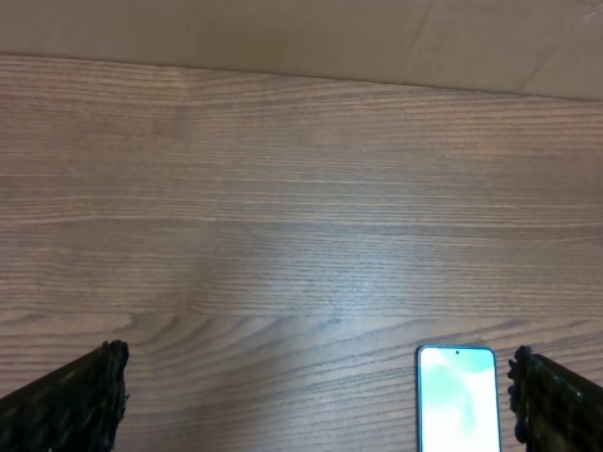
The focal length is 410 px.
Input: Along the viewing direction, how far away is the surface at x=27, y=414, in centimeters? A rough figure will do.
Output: 7 centimeters
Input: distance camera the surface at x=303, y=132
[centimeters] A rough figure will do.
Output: 43 centimeters
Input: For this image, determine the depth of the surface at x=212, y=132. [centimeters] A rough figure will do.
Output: 42 centimeters
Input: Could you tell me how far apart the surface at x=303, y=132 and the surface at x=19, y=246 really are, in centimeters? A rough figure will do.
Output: 29 centimeters
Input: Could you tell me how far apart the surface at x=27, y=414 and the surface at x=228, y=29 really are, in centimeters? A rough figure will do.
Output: 38 centimeters
